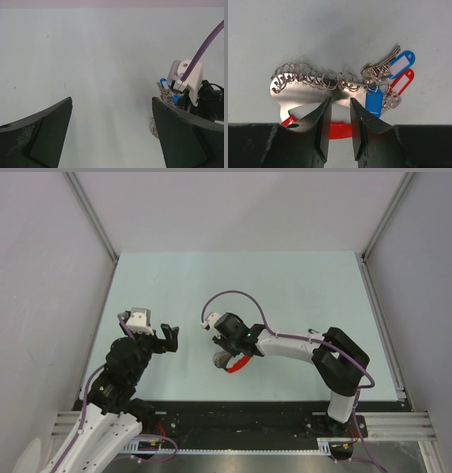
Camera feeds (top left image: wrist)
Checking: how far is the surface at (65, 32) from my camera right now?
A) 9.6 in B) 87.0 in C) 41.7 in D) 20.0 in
D
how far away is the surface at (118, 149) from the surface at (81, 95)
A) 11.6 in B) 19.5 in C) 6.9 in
C
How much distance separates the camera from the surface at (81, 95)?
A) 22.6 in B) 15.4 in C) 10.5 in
B
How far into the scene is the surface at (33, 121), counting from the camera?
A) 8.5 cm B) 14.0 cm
A
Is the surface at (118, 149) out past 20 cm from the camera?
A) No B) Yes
B
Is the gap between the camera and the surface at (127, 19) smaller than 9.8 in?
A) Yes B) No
B
